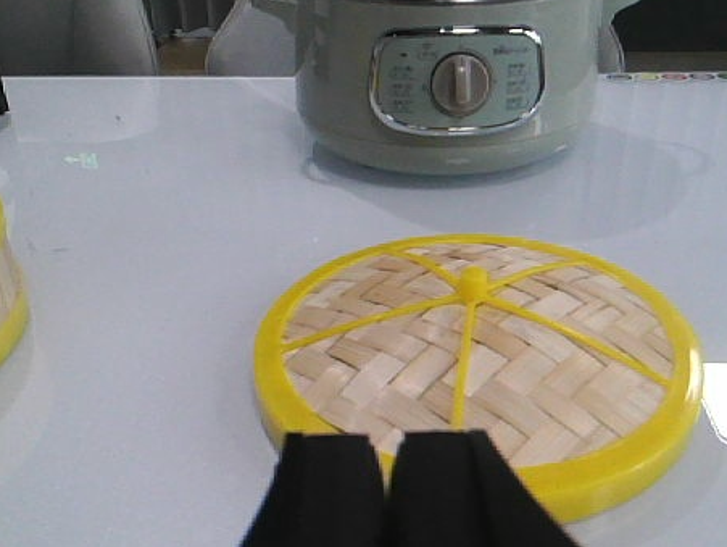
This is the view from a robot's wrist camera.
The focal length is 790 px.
Q1. how far apart the point at x=677, y=273 and the point at x=521, y=168
I need it in centimetres. Return JSON.
A1. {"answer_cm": 18.3}

Q2. Need depth of the point at x=618, y=65 from the camera. I need it in centimetres. Return JSON.
A2. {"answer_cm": 91.9}

Q3. What distance separates the point at x=677, y=273 from the camera (centimetres)? Return JSON.
A3. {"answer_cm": 48.6}

